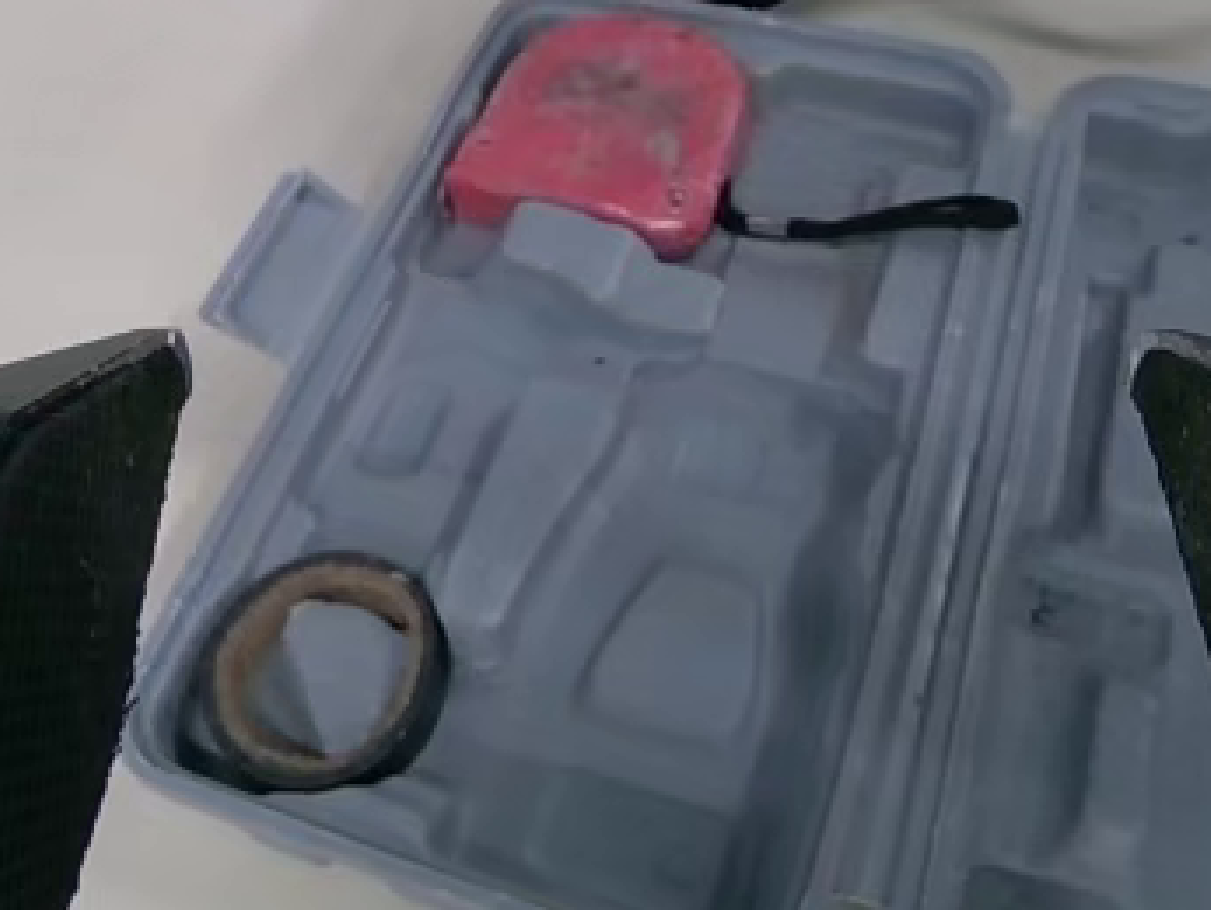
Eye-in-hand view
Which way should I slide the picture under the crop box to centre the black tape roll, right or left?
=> right
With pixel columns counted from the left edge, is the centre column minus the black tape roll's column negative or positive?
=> positive
